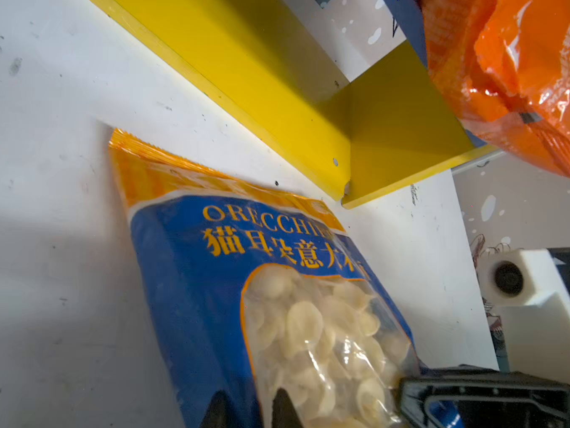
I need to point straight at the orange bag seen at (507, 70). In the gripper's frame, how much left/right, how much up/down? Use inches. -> right by 5.4 inches and up by 3.7 inches
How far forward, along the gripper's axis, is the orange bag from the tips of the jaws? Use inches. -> ~4.2 inches
